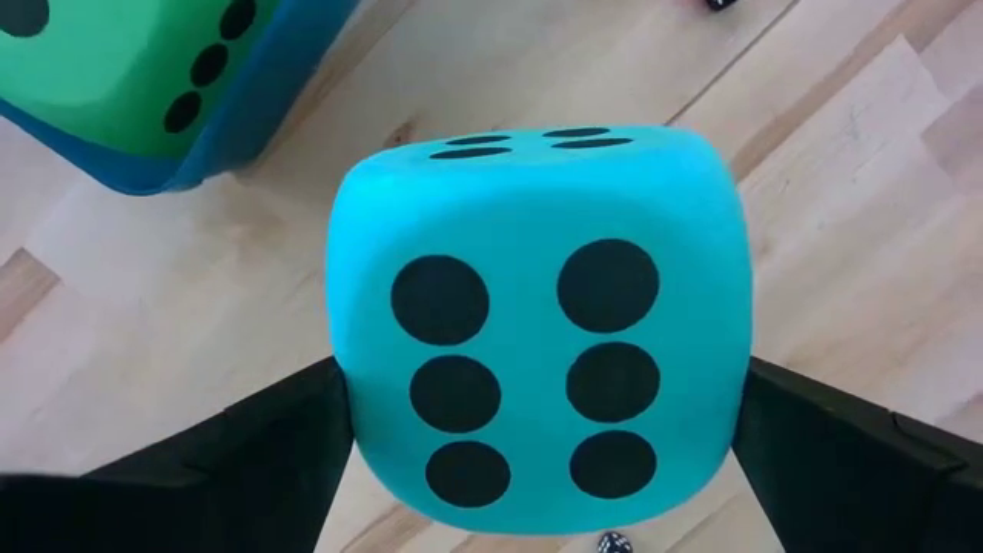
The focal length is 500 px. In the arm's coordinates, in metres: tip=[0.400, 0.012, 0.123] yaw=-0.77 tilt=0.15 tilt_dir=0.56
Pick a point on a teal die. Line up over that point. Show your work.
Teal die: at (541, 260)
Going straight down, the gripper lands at: (541, 367)
Offset right in the picture: about -0.002 m
Offset up in the picture: about 0.027 m
Picture right, in the arm's axes = (cos(yaw), sin(yaw)) = (cos(-0.77), sin(-0.77)) = (0.718, -0.696)
Picture up, in the arm's axes = (-sin(yaw), cos(yaw)) = (0.696, 0.718)
Move = offset right * picture right + offset up * picture up = -0.002 * (0.718, -0.696) + 0.027 * (0.696, 0.718) = (0.017, 0.021) m
Goal = tip + move = (0.400, 0.012) + (0.017, 0.021) = (0.417, 0.033) m
Length of the move = sqrt(0.017^2 + 0.021^2) = 0.027 m
Lined up already (within 0.02 m)? 0.027 >= 0.02, so no
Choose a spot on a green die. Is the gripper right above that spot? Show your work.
Green die: at (117, 66)
Going straight down, the gripper lands at: (541, 367)
Offset right in the picture: about -0.121 m
Offset up in the picture: about 0.075 m
Picture right, in the arm's axes = (cos(yaw), sin(yaw)) = (cos(-0.77), sin(-0.77)) = (0.718, -0.696)
Picture up, in the arm's axes = (-sin(yaw), cos(yaw)) = (0.696, 0.718)
Move = offset right * picture right + offset up * picture up = -0.121 * (0.718, -0.696) + 0.075 * (0.696, 0.718) = (-0.035, 0.138) m
Goal = tip + move = (0.400, 0.012) + (-0.035, 0.138) = (0.365, 0.150) m
Length of the move = sqrt((-0.035)^2 + 0.138^2) = 0.142 m
Lined up (within 0.02 m)? 0.142 >= 0.02, so no
